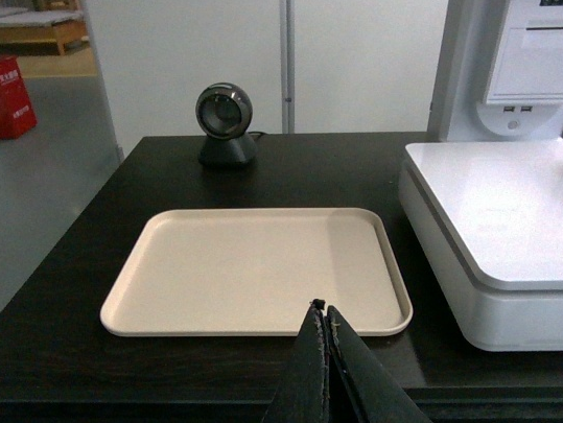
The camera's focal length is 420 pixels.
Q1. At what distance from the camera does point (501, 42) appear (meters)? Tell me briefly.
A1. Point (501, 42) sits about 0.527 metres away.

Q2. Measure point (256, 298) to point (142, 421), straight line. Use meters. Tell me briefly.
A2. ~0.154 metres

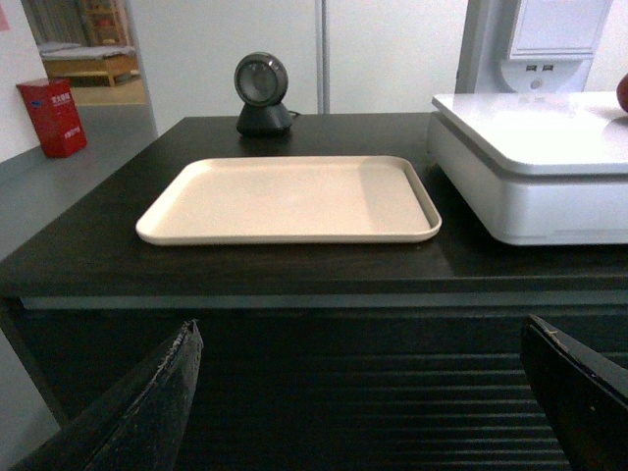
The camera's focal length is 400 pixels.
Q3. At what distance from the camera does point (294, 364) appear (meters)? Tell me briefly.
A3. Point (294, 364) sits about 0.365 metres away.

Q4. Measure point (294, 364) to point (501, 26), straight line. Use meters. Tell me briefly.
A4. ~0.546 metres

